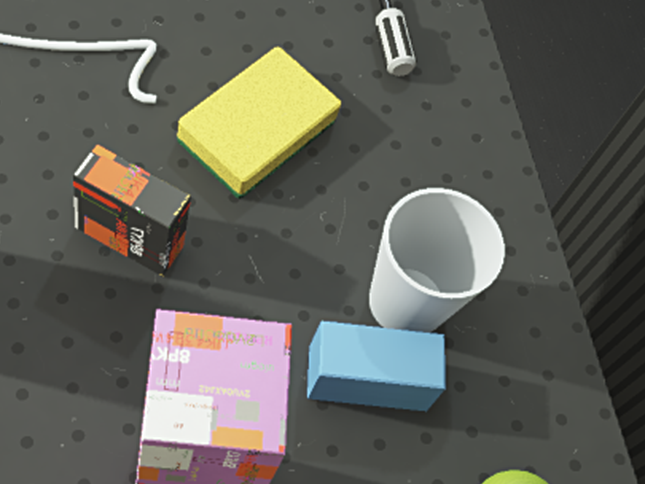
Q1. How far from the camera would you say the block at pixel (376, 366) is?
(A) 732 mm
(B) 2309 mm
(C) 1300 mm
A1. A

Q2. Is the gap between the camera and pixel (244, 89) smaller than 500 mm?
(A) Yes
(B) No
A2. B

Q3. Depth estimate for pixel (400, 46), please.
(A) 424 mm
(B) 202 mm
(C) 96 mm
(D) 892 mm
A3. D

